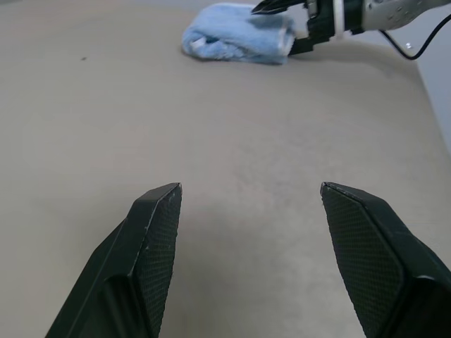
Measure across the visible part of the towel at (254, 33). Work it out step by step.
True span ≈ 14.6 cm
Edge pixels: (186, 29), (295, 36)
Apparent span = √((295 − 186)² + (36 − 29)²) = 109 px
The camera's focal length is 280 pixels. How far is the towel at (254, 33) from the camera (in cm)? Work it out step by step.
Distance from the camera = focal length × true span / apparent span = 280 × 14.6 / 109 = 37.5 cm
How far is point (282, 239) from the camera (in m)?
0.181
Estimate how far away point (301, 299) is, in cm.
15.4
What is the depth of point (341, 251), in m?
0.087
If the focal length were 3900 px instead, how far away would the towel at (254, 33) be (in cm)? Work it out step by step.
Distance from the camera = focal length × true span / apparent span = 3900 × 14.6 / 109 = 522.4 cm
